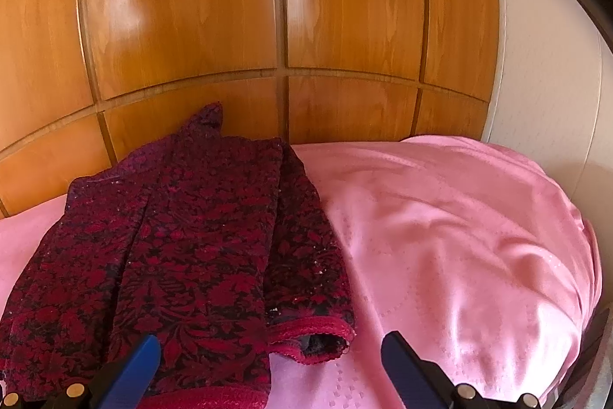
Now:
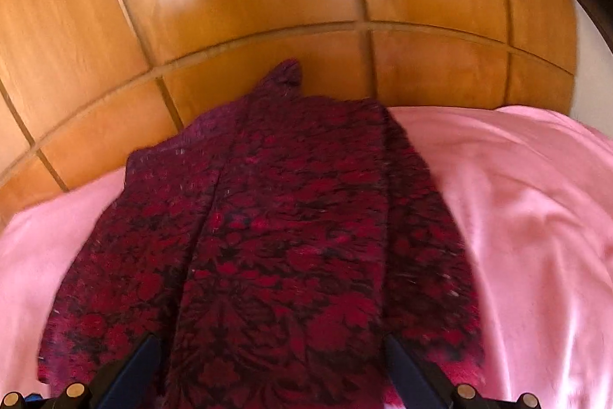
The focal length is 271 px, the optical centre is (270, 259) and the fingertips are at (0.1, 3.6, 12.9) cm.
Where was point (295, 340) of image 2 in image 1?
[199, 301]
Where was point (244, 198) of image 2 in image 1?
[166, 216]
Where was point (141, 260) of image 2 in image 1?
[87, 263]
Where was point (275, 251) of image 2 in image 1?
[187, 250]
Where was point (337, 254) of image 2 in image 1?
[230, 251]
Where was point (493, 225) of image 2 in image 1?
[372, 232]
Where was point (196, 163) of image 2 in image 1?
[129, 192]
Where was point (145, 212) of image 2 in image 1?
[88, 229]
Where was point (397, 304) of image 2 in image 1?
[277, 283]
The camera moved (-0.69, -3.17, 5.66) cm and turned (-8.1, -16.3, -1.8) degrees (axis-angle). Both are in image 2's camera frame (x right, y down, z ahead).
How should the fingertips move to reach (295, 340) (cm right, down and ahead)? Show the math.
In image 1: (199, 301)
Lens distortion: small
With the camera's turn undone = (199, 301) rotated by (8.1, 16.3, 1.8) degrees = (277, 260)
Parallax in y = 260 − 340 = -80 px
Pixels from centre = 260 − 259 = 1 px
Depth = (focal length × move down − pixels from centre × move ahead) ÷ parallax = (271 × (-3.17) − 1 × 5.66) ÷ (-80) = (-859.07 − 5.66) ÷ (-80) = -864.73 ÷ (-80) = 10.8 cm
Right of the camera ≈ 1.0 cm
Down from the camera ≈ 3.4 cm
From the fingertips = (right, down, depth) − fingertips = (1.0, 3.4, 10.8) − (0.1, 3.6, 12.9) = (0.9, -0.2, -2.1) cm
Between the fingers? yes
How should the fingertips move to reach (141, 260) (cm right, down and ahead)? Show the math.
In image 1: (87, 263)
Lens distortion: too large to triangulate
Depth ≈ 17.1 cm
Right of the camera ≈ -8.8 cm
Down from the camera ≈ 0.1 cm
From the fingertips = (right, down, depth) − fingertips = (-8.8, 0.1, 17.1) − (0.1, 3.6, 12.9) = (-8.9, -3.5, 4.2) cm
Between the fingers? no
